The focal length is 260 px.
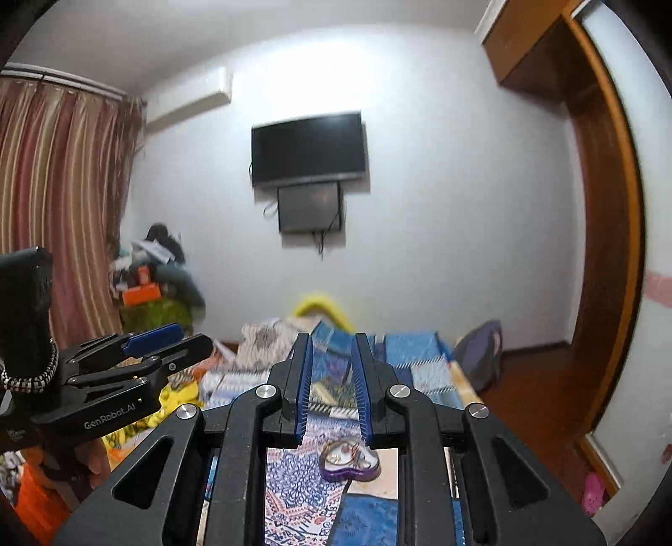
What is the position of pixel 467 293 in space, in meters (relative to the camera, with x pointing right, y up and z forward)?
(0.924, -0.101, 1.541)

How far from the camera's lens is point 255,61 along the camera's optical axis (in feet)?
4.739

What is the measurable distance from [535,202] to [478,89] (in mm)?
897

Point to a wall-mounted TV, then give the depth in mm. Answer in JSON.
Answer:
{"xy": [309, 149], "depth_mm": 1476}

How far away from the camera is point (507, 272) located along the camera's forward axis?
57.55 inches

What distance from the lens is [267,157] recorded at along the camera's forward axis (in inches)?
59.95

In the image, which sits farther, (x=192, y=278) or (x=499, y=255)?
(x=192, y=278)

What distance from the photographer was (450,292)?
5.118 feet

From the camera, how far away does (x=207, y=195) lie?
5.615 ft

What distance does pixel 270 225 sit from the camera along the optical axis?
1679mm

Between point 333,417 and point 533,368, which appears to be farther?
point 533,368

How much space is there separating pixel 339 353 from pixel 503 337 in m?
1.396

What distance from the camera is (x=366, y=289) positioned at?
5.416ft

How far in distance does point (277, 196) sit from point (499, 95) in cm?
180.3

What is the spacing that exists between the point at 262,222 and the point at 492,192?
155.7cm

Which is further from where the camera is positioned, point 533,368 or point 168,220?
point 168,220

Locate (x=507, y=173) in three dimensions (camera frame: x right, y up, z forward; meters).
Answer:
(1.216, 0.704, 1.334)

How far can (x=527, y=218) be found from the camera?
4.471ft
